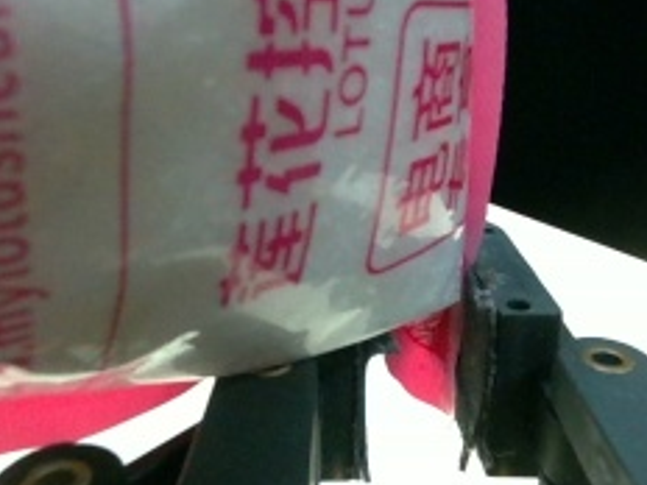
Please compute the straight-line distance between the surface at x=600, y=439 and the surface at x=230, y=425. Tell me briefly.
Approximately 38 millimetres.
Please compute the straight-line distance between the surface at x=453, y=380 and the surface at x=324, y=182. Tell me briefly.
Approximately 42 millimetres.
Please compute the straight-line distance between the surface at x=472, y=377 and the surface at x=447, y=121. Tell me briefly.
Approximately 35 millimetres.
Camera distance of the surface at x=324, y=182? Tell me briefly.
Estimated at 62 millimetres.
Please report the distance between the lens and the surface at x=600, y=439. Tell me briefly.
About 60 millimetres from the camera.
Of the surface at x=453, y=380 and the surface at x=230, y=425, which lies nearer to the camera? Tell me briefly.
Going with the surface at x=230, y=425.
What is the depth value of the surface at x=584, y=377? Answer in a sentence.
It's 69 millimetres away.
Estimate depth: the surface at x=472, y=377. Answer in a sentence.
I'd estimate 81 millimetres.
